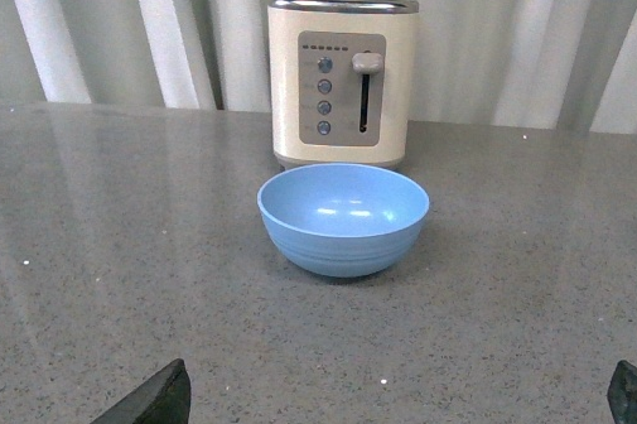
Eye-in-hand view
How far does the blue bowl lie from the point of view of this shot? [mm] Roughly is fine.
Answer: About 456 millimetres
For my lab report, what is the width of the blue bowl? [mm] Roughly is fine.
Answer: About 116 millimetres
